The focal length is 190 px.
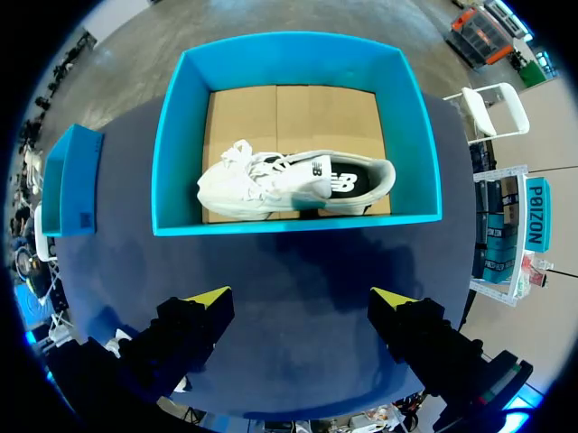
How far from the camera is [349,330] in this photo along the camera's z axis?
0.348m

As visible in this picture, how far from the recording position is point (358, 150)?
13.02 inches

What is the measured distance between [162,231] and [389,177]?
0.935 feet

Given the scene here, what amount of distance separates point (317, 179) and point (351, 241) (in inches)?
6.61

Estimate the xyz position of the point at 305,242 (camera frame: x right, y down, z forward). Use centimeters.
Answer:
(0.7, 3.6, 33.4)

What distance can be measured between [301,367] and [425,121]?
533 mm

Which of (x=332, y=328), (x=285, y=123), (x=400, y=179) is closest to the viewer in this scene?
(x=400, y=179)

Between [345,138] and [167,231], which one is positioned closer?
[167,231]

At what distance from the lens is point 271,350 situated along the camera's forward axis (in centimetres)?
33.9

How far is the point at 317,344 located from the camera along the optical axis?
0.344 metres

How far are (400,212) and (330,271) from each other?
0.167 meters

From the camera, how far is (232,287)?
329mm

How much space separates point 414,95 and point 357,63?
12.5cm

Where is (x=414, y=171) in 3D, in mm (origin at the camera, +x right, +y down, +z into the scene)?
(176, -78, 251)

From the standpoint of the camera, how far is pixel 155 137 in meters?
0.303

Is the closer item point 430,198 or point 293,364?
point 430,198

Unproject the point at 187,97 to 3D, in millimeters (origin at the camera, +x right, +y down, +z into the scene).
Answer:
(-189, -205, 221)

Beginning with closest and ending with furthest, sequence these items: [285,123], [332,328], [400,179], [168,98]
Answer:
[168,98] → [400,179] → [285,123] → [332,328]

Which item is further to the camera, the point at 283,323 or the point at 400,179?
the point at 283,323

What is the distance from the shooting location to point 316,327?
13.48 inches

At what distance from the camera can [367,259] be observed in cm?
34.3

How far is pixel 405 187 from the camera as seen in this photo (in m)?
0.285

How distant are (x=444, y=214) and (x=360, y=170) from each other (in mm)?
261
